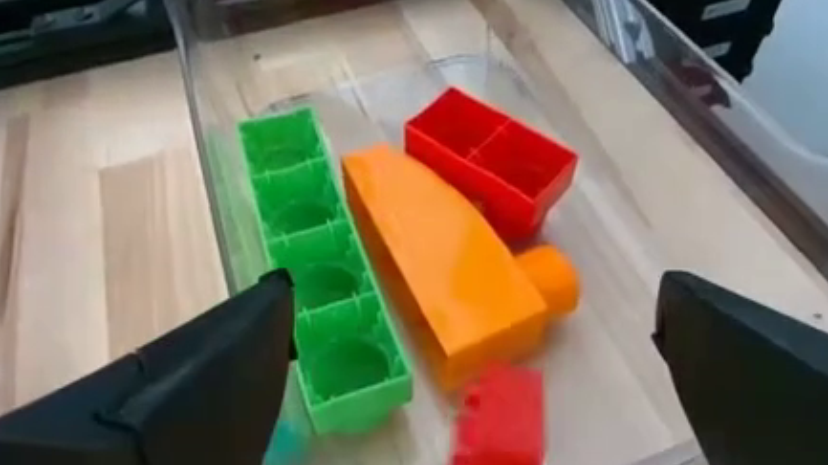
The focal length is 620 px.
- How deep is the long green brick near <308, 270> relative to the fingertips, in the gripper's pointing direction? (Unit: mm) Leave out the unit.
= 92
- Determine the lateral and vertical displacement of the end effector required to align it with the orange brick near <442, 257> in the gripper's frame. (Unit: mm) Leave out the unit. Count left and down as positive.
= 4, 39
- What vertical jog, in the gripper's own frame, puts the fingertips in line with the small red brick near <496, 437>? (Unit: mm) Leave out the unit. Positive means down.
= 70
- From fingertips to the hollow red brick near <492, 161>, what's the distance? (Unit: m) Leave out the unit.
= 0.135
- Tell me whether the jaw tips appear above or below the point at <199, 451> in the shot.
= above
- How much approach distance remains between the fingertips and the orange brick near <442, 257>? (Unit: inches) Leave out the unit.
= 3.8
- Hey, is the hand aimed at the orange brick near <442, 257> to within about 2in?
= yes
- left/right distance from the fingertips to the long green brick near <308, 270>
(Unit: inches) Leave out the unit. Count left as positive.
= 2.0
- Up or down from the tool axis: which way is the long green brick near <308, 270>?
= down
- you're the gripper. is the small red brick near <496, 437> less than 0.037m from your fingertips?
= no
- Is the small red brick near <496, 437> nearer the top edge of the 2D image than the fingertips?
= no
